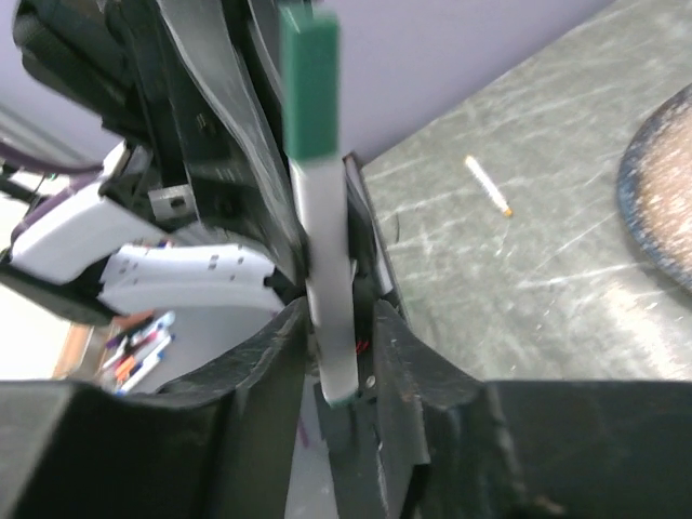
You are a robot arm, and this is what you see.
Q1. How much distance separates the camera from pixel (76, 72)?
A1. roughly 20.9 cm

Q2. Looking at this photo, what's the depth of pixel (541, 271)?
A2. roughly 41.1 cm

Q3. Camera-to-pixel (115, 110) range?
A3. roughly 23.1 cm

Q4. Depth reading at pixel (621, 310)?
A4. roughly 35.4 cm

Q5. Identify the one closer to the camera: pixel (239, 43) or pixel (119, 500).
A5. pixel (119, 500)

